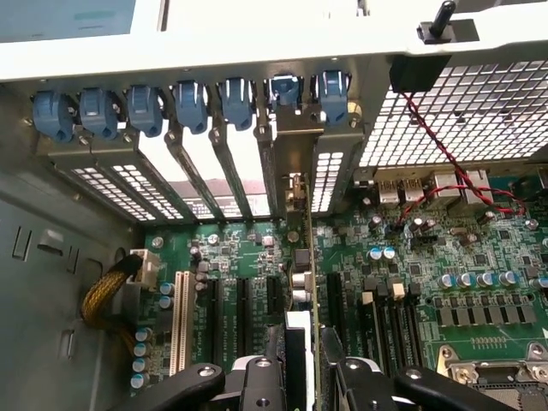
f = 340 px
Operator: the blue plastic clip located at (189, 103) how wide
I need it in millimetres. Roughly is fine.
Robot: 13 mm
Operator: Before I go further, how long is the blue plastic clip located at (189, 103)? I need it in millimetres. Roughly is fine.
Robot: 22 mm
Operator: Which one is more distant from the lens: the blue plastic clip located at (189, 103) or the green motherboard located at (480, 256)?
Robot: The green motherboard
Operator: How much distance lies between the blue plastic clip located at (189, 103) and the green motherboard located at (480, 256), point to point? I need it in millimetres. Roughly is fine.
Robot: 215 mm
